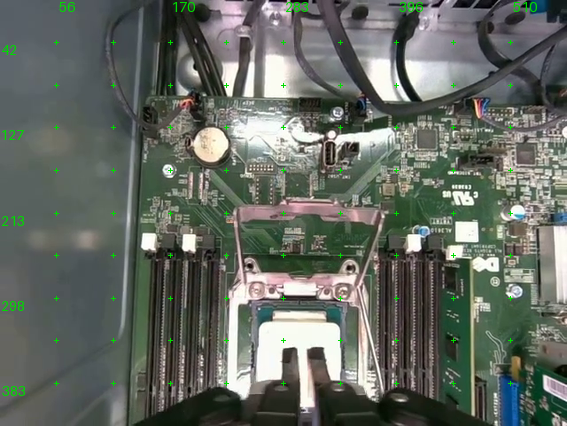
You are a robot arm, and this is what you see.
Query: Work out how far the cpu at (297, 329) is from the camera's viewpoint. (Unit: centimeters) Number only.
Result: 18.4
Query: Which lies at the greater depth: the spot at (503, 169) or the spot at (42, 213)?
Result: spot at (503, 169)
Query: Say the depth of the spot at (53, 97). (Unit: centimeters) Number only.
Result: 12.1
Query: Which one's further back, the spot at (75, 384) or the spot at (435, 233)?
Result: spot at (435, 233)
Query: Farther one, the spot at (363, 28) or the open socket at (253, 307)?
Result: spot at (363, 28)
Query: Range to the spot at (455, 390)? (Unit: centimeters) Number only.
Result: 17.3
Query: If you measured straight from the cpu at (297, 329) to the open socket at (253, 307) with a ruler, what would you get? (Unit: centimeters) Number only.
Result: 2.7
